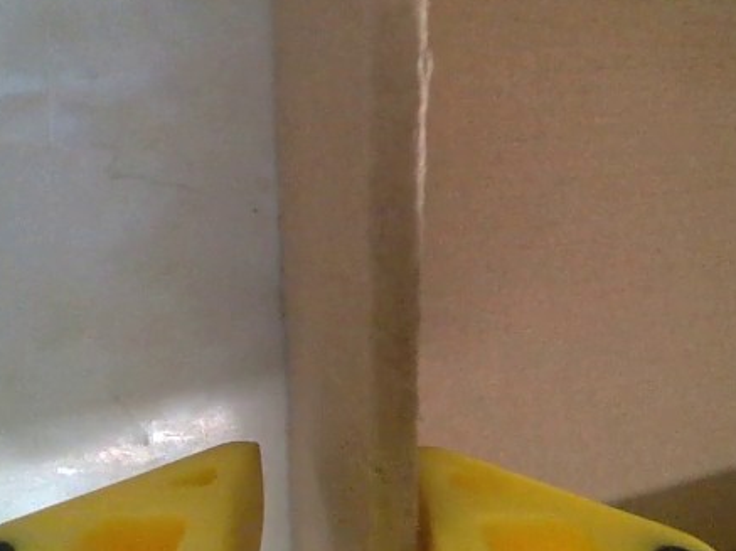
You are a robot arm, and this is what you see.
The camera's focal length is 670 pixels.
Does the gap between the lens and the surface at (255, 125) exceed 18 cm? Yes or no?
no
camera distance: the surface at (76, 132) less than the surface at (273, 411)? Yes or no?
yes
Work out how far the surface at (106, 216) is from the camera's viewpoint.
about 9.8 cm
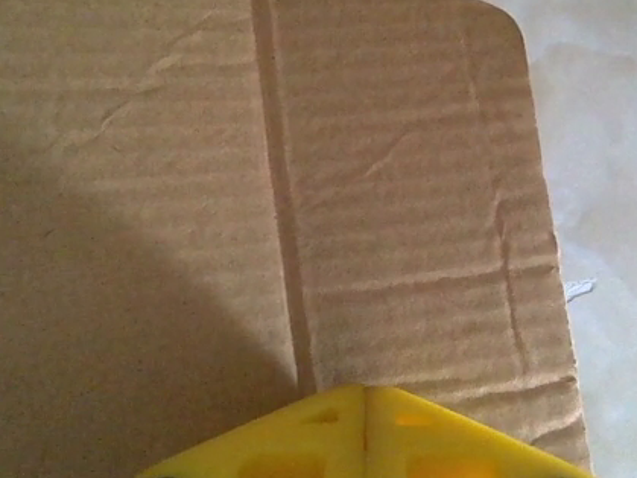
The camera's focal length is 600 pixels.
Does the gap between the lens and the surface at (423, 405) exceed 6 cm? Yes or no?
yes
camera distance: the surface at (116, 329) less than the surface at (578, 308)? Yes or no?
yes
Work out how far the surface at (493, 404) is from the camera's viewpoint.
about 10.8 cm
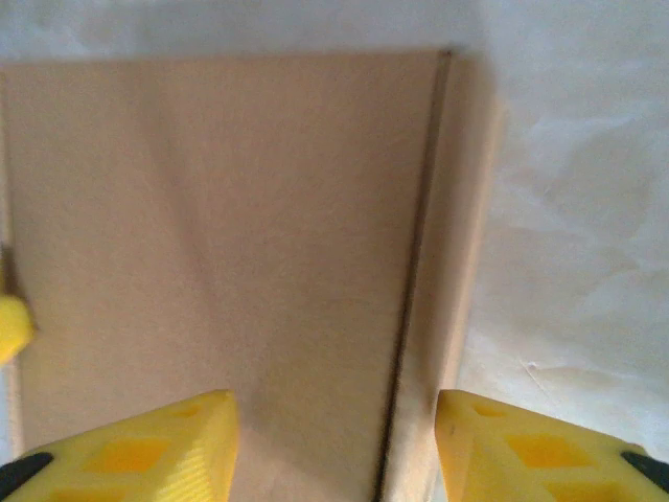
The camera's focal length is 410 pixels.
Does the gap between the lens and the surface at (488, 326) exceed 7 cm? Yes or no?
yes
camera distance: the surface at (559, 203) less than the surface at (133, 273)? Yes or no?
yes
Work out how far the surface at (60, 19) is from the camera's viewpoint.
about 19.1 cm
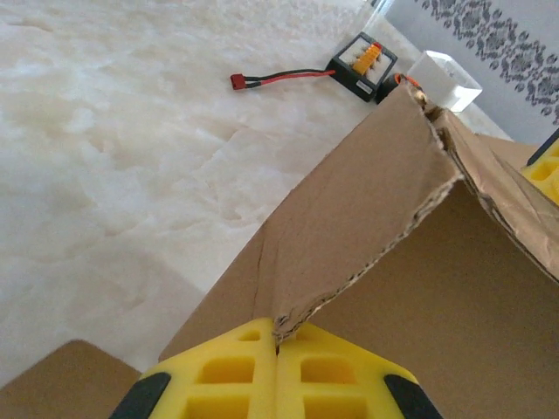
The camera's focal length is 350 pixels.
Does the gap between the lens and the surface at (378, 86) exceed 24 cm? Yes or no?
yes
camera distance: the surface at (131, 266) less than the surface at (549, 163)? Yes or no?
no
Work out how far the surface at (154, 300) is from the camera's viewpoint.
about 18.7 cm
